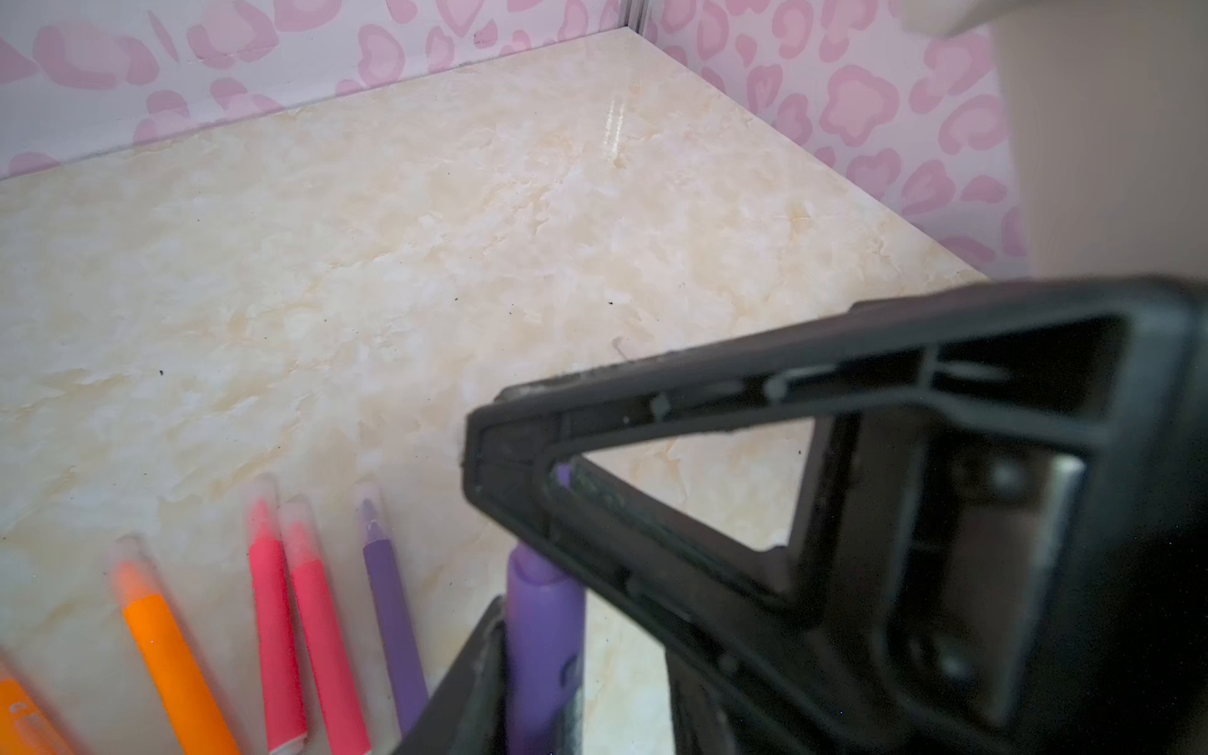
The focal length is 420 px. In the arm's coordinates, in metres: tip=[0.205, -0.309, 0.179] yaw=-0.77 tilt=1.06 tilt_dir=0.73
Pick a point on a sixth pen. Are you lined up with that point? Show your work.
Sixth pen: at (546, 628)
Going straight down, the gripper lands at: (584, 621)
Gap right in the image: about -0.010 m
Gap up in the image: about -0.003 m
Image right, in the arm's axes = (cos(yaw), sin(yaw)) = (cos(-0.77), sin(-0.77)) = (0.718, -0.696)
Image up, in the arm's axes = (-sin(yaw), cos(yaw)) = (0.696, 0.718)
Move = gap right * image right + gap up * image up = -0.010 * (0.718, -0.696) + (-0.003) * (0.696, 0.718) = (-0.009, 0.005) m
New position = tip + move = (0.205, -0.309) + (-0.009, 0.005) = (0.196, -0.304) m
Distance to move = sqrt((-0.009)^2 + 0.005^2) = 0.010 m
Lined up (within 0.02 m)? 0.010 < 0.02, so yes
